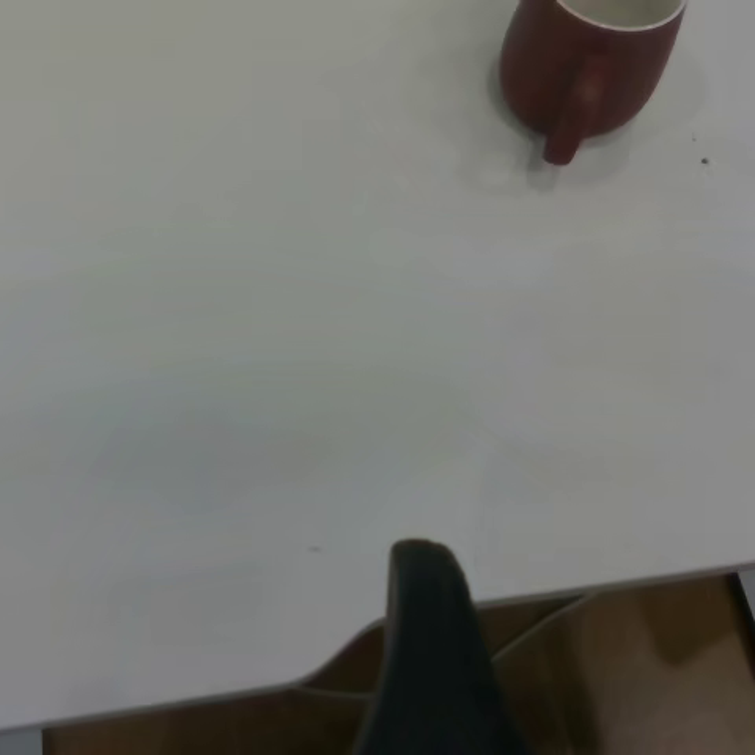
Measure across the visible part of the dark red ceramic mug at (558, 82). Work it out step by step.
Physical span ≈ 8.7 cm
Opposite edges: (500, 82), (658, 82)
Apparent span = 658 - 500 = 158 px
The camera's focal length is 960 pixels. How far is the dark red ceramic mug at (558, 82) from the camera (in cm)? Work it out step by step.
Distance from the camera = focal length · physical span / apparent span = 960 · 8.7 / 158 = 52.9 cm
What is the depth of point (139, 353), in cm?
51.1
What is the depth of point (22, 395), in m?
0.499
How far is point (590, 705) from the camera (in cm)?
128.2
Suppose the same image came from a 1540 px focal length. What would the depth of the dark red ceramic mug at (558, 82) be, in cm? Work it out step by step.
Distance from the camera = focal length · physical span / apparent span = 1540 · 8.7 / 158 = 84.8 cm
